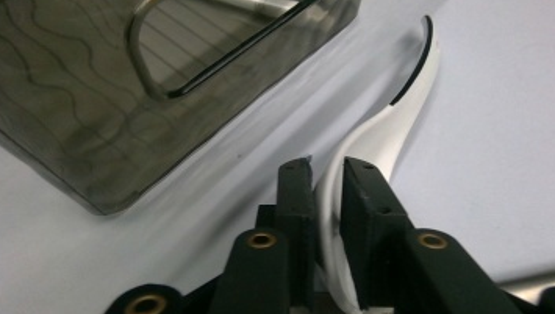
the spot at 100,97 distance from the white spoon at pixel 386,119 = 3.6 in.
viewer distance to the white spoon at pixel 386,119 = 4.8 in.
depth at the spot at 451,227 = 4.6 in.
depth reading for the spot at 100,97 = 3.4 in.
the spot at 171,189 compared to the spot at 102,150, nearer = The spot at 102,150.
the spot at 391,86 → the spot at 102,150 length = 4.6 in.
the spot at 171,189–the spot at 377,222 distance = 3.2 in.
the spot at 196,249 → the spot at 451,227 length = 3.5 in.
